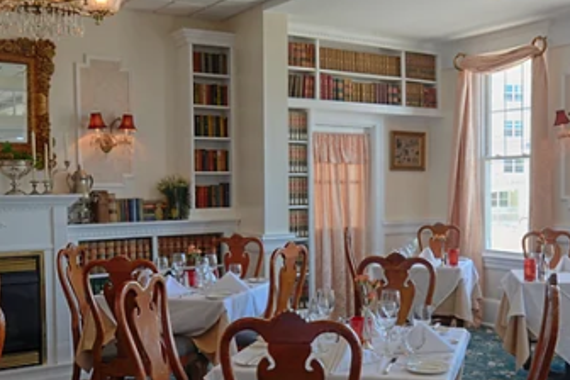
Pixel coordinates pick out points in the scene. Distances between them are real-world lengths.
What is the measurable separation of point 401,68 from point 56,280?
4260 mm

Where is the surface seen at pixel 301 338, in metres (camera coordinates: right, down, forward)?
(0.05, 0.48, 2.23)

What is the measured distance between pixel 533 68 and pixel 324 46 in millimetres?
2201

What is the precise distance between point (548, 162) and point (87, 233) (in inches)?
173

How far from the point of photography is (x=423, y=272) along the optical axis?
578 centimetres

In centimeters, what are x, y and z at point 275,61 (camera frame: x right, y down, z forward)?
(-8, -122, 670)

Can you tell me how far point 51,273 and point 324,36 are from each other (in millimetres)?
3581

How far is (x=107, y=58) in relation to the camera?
6.81 m

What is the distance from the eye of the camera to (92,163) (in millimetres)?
6735

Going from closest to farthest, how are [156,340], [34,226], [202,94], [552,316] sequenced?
[552,316] → [156,340] → [34,226] → [202,94]

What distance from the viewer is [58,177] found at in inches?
261

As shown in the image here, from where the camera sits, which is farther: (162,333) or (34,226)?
(34,226)

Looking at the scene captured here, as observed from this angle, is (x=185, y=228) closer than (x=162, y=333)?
No

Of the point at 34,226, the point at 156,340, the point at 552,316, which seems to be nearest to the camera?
the point at 552,316

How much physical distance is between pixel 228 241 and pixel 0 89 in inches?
93.2

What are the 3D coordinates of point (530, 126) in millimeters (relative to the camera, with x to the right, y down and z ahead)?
(2552, -666, 7010)

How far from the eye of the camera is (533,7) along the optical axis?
251 inches

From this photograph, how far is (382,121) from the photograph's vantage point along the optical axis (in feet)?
26.1

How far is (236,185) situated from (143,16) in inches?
73.7

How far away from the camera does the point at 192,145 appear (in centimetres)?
698

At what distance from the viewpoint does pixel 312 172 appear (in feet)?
24.6

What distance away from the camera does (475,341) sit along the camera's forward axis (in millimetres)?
6425
